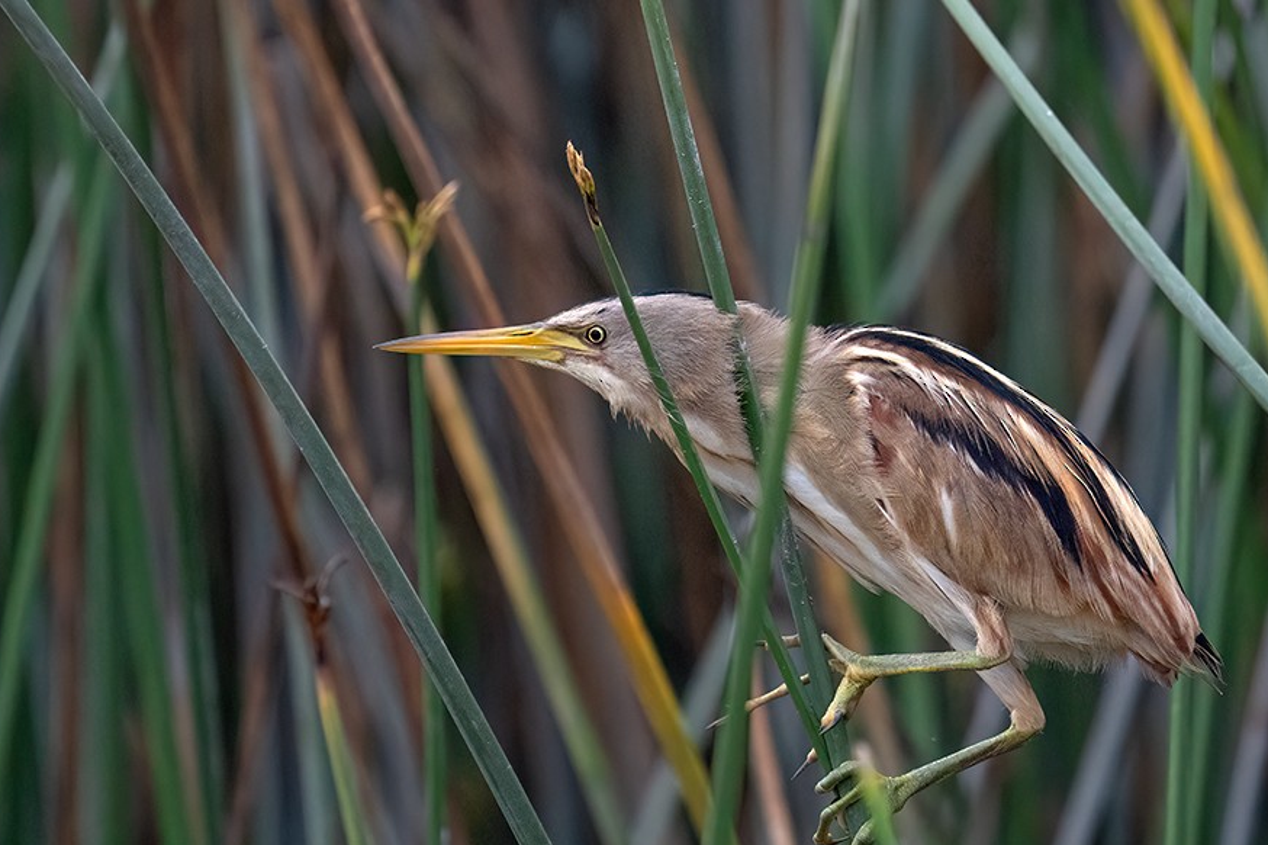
Query: i need the depth for the small bittern
Result: 82.4 cm
